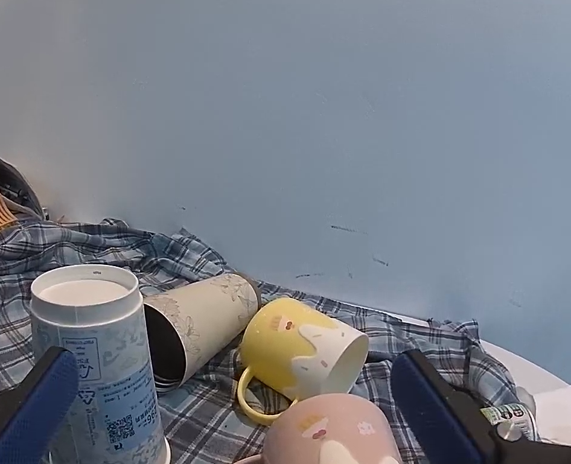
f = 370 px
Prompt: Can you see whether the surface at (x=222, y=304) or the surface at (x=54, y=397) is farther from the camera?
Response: The surface at (x=222, y=304).

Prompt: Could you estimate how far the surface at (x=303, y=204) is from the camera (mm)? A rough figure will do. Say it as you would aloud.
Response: Five hundred sixty-one millimetres.

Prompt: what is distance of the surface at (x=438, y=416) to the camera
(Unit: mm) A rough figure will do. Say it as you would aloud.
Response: Eighty-four millimetres.

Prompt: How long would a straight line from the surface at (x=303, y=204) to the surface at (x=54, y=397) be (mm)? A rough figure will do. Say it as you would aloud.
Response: Four hundred ninety-seven millimetres.

